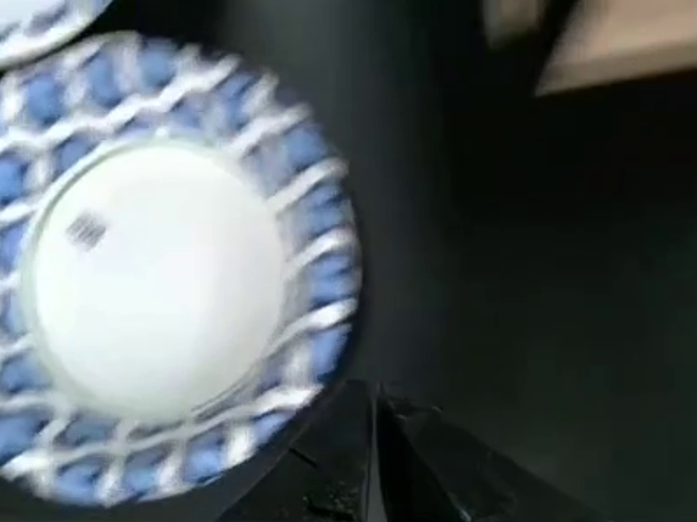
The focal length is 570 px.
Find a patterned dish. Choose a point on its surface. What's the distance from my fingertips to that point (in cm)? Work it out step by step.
Where the fingertips would meet: pixel (383, 411), depth ≈ 10.9 cm
Patterned dish: pixel (133, 268), depth ≈ 26.9 cm
Ahead = object depth - fingertip depth = 26.9 - 10.9 = 16.0 cm
Right of the fingertips ≈ -10.2 cm
Down from the fingertips ≈ -4.0 cm
Distance = √(ahead² + right² + down²) = √(16.0² + (-10.2)² + (-4.0)²) = 19.4 cm
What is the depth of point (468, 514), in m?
0.060
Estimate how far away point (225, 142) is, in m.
0.251
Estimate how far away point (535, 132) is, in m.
0.251
